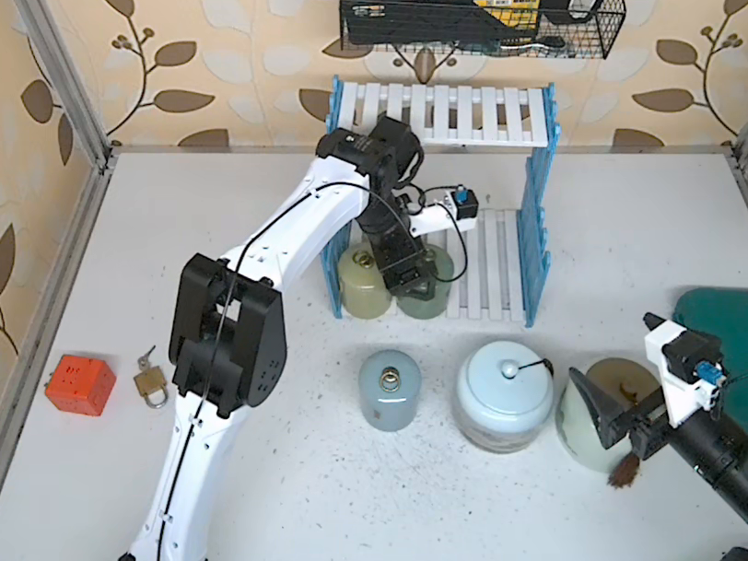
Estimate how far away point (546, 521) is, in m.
0.836
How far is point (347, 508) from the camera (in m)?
0.845
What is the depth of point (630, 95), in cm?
117.6
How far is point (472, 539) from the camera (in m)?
0.824
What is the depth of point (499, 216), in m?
1.113
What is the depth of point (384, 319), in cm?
100.5
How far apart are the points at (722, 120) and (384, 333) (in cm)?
73.5
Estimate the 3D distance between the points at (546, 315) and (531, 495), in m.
0.267
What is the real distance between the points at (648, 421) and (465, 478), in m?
0.331
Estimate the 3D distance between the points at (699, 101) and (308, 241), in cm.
86.2
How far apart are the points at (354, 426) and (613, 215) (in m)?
0.606
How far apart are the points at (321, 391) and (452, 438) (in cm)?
19.0
